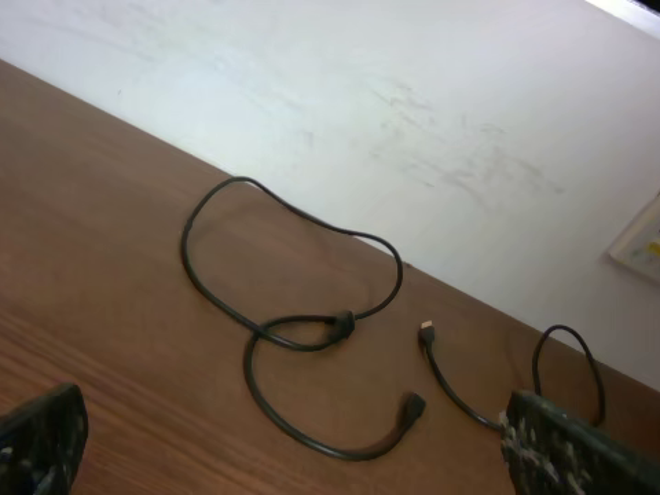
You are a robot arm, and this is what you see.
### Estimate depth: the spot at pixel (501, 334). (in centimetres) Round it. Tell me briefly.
Seen from the camera, the spot at pixel (501, 334) lies at a depth of 60 centimeters.

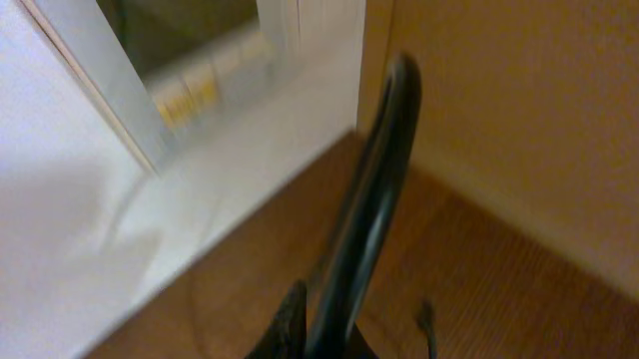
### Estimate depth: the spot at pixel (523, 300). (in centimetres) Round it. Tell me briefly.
Seen from the camera, the spot at pixel (523, 300) lies at a depth of 29 centimeters.

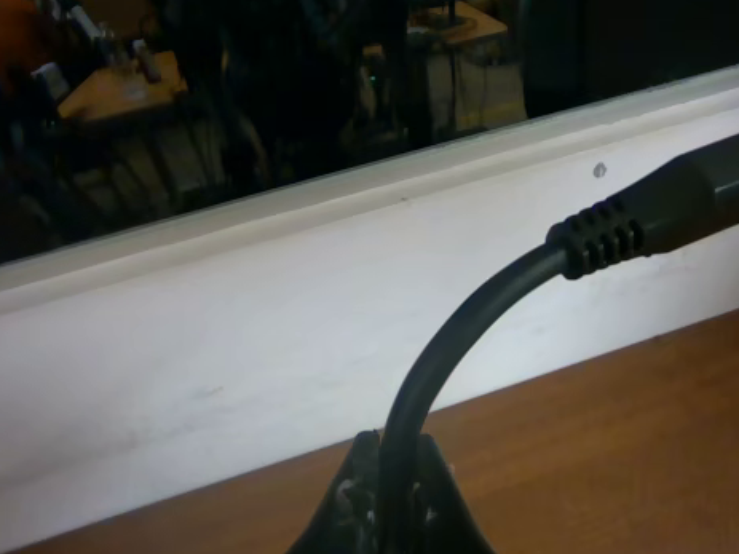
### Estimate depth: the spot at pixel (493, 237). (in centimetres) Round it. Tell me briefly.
Seen from the camera, the spot at pixel (493, 237) lies at a depth of 62 centimeters.

